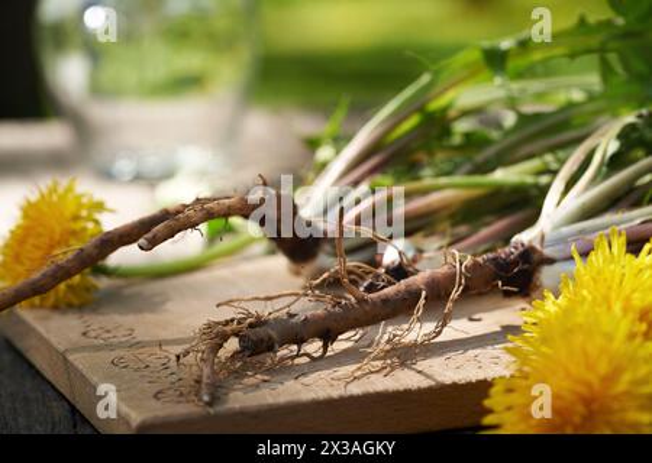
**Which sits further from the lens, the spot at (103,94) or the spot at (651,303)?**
The spot at (103,94) sits farther back.

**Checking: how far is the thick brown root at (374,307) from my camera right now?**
I'd say 0.668 m.

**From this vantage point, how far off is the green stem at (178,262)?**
It's about 0.806 m away.

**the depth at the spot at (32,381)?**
I'd estimate 0.706 m.

